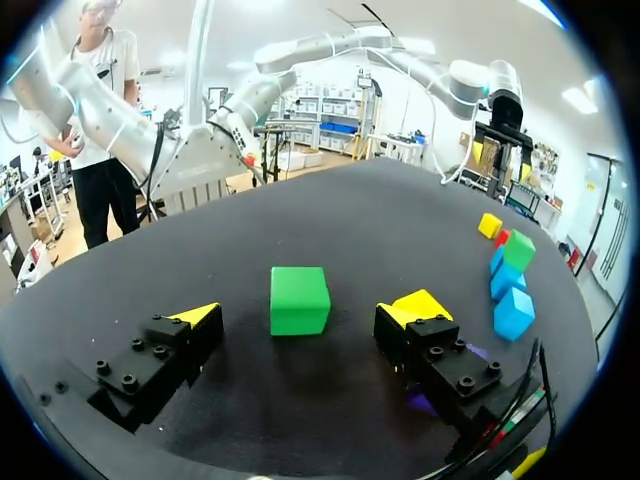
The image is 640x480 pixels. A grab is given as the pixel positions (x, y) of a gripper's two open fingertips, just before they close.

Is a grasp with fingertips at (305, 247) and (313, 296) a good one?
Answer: No

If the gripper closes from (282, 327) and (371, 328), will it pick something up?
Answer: No

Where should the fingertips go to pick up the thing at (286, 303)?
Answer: [[253, 310], [340, 309]]

